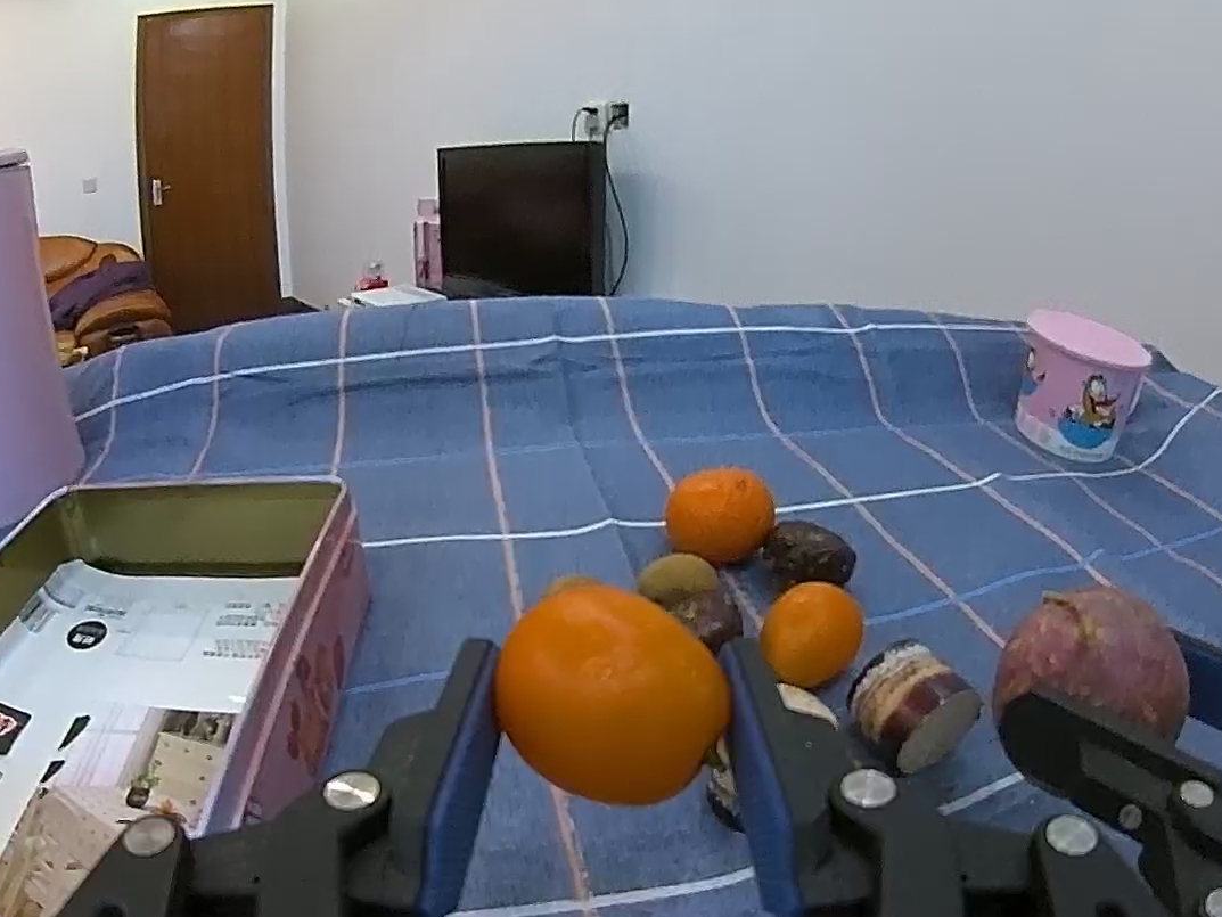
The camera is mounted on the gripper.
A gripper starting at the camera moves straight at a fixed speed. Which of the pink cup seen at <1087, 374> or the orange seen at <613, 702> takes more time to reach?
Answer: The pink cup
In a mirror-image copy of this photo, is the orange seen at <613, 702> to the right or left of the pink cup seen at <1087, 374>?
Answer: Right
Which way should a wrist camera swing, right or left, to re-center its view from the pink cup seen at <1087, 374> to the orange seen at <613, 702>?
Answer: Left
